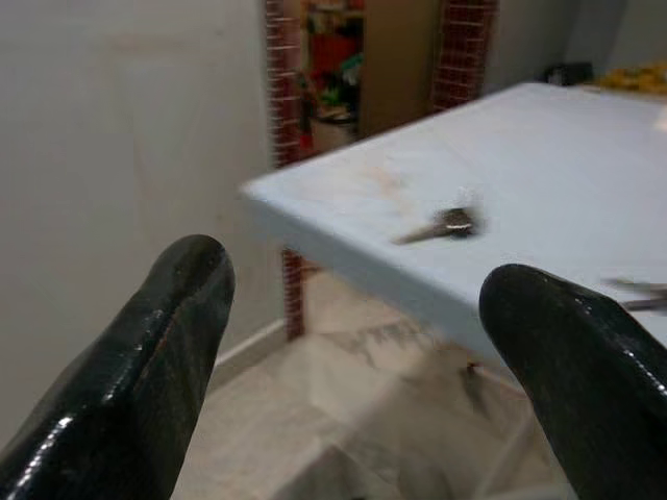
Q1. Where along the depth axis is the surface at (x=448, y=203), counting from the camera? Reply in plain English.
A1. It's 16.5 inches away.

Q2. Where along the depth axis is the surface at (x=568, y=389), counting from the camera? Reply in plain English.
A2. It's 2.9 inches away.

Q3. Where along the depth axis is the surface at (x=293, y=308), counting from the camera? Reply in plain English.
A3. It's 46.1 inches away.

Q4. Where along the depth axis is the surface at (x=494, y=473), counting from the camera? Reply in plain English.
A4. It's 35.4 inches away.

Q5. Where along the depth axis is the surface at (x=229, y=156), counting from the camera? Reply in plain English.
A5. It's 34.8 inches away.

